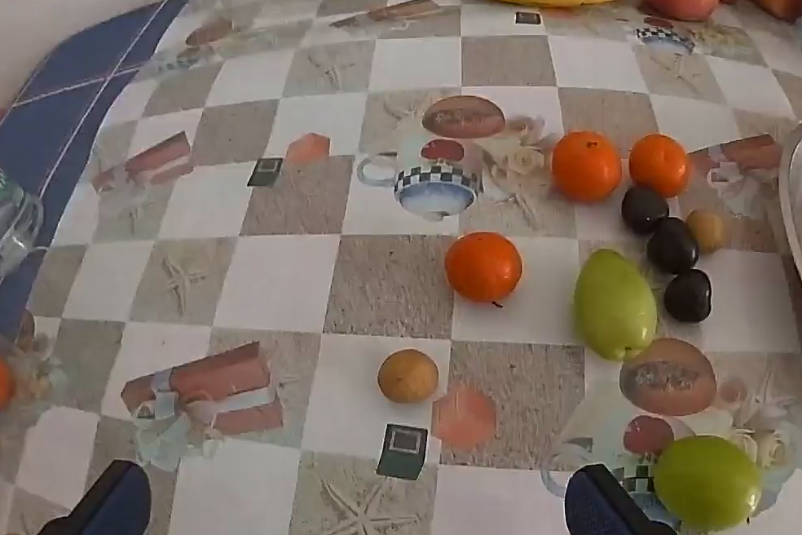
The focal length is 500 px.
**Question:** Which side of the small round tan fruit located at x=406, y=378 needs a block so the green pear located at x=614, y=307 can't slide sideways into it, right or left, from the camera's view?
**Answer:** right

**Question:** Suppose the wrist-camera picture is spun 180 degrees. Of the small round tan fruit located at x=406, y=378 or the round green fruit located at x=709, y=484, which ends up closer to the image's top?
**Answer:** the round green fruit

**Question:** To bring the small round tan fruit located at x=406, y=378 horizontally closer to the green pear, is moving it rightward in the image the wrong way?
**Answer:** no

